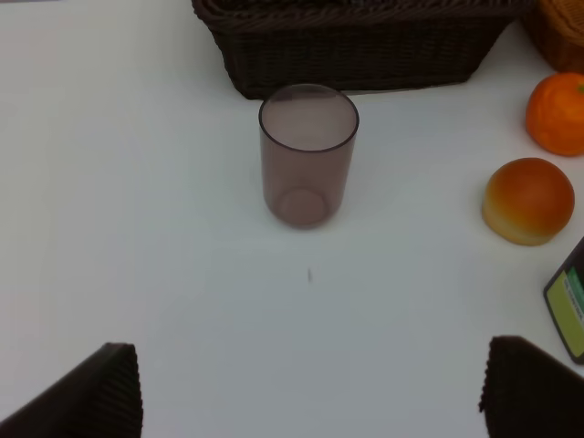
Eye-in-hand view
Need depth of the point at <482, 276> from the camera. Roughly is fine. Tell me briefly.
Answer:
From the viewpoint of this photo, the point at <482, 276> is 16 in away.
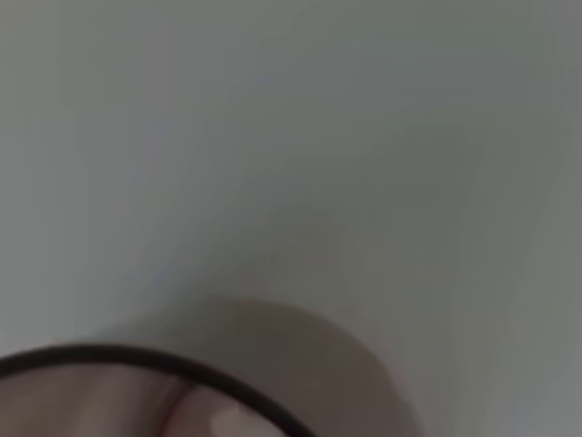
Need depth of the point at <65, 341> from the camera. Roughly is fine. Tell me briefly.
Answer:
From the viewpoint of this photo, the point at <65, 341> is 10 in away.
